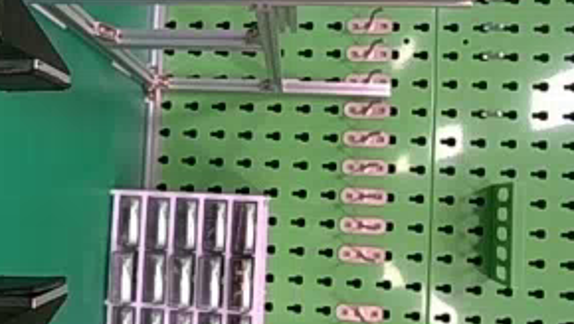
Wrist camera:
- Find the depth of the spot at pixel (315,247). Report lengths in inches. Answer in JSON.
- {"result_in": 27.2}
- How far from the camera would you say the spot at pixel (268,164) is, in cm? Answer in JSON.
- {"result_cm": 73.0}
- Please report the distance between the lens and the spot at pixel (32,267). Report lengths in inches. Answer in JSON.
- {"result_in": 17.3}
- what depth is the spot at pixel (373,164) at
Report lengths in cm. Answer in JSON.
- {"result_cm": 70.2}
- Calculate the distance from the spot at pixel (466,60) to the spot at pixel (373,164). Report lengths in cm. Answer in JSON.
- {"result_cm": 22.7}
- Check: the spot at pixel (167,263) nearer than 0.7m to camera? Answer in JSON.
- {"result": true}
